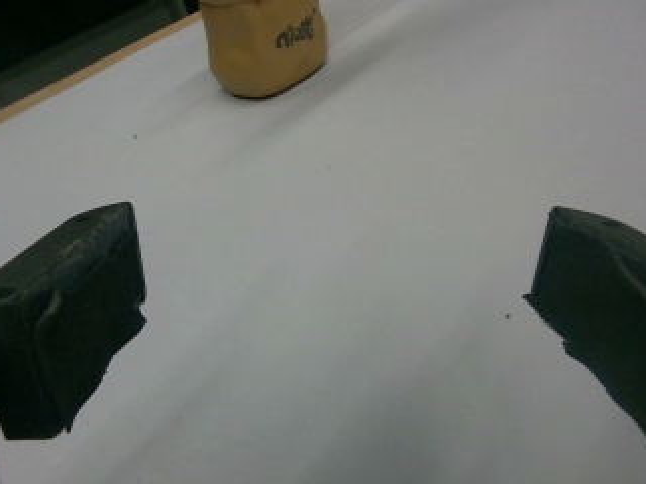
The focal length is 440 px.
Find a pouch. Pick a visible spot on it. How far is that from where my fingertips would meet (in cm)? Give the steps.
Where the fingertips would meet: at (346, 266), depth ≈ 11.2 cm
Pouch: at (267, 49), depth ≈ 27.1 cm
Ahead = object depth - fingertip depth = 27.1 - 11.2 = 15.9 cm
Right of the fingertips ≈ -3.4 cm
Down from the fingertips ≈ -12.6 cm
Total distance = √(ahead² + right² + down²) = √(15.9² + (-3.4)² + (-12.6)²) = 20.6 cm
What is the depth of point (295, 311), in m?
0.17
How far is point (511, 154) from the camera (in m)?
0.21
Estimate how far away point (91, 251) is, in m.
0.08
